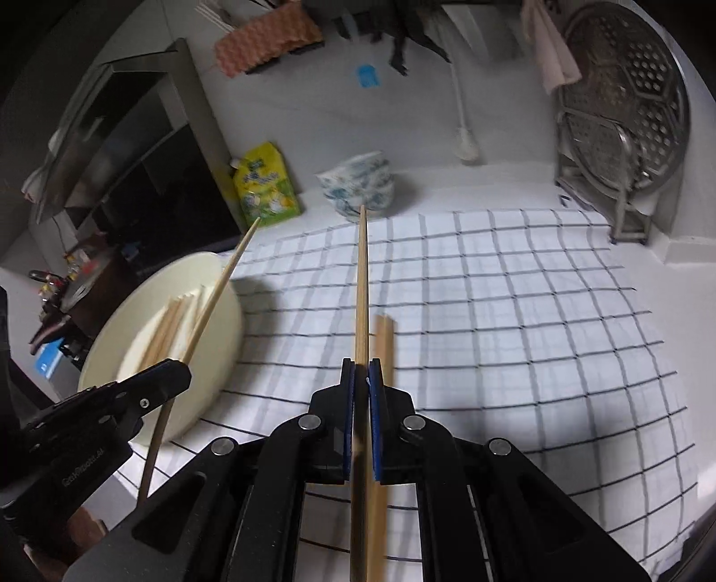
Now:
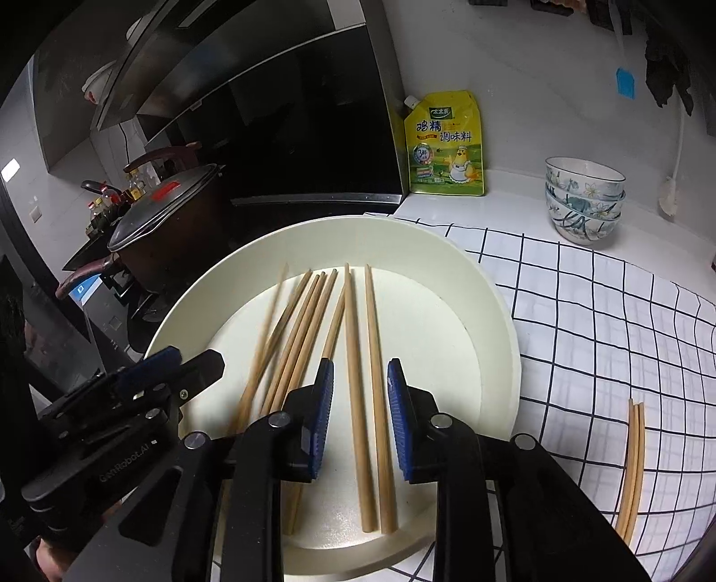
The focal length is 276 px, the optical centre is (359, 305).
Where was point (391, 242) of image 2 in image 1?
[202, 267]
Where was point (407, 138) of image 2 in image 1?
[237, 191]
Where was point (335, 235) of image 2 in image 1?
[178, 272]
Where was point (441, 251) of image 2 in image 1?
[215, 262]
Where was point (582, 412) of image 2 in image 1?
[322, 334]
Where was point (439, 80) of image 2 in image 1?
[250, 141]
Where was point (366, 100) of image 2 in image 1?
[201, 175]
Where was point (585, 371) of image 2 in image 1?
[330, 307]
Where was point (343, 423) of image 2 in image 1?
hidden
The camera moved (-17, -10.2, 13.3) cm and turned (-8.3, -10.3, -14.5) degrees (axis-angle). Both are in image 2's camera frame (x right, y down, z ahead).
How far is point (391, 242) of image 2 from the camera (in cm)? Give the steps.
Match in image 1: (202, 267)
Lens distortion: too large to triangulate
Depth by eye ≈ 24.8 cm
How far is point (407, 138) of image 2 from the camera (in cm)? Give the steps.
Match in image 1: (237, 191)
Lens distortion: too large to triangulate
Depth by eye ≈ 38.5 cm
